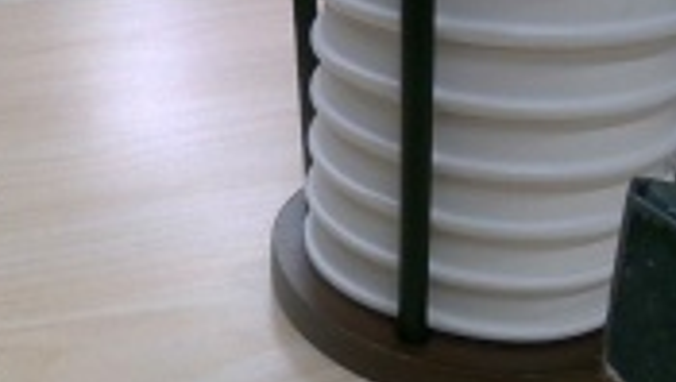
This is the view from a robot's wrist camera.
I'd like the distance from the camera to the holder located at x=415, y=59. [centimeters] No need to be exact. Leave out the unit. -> 16
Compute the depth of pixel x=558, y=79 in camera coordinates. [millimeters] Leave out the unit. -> 169
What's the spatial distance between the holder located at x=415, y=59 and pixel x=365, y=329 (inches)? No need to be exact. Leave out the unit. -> 3
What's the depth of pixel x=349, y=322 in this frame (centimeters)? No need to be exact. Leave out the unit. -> 20
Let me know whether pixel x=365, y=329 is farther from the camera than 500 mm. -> nope
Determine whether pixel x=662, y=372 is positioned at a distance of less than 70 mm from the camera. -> nope
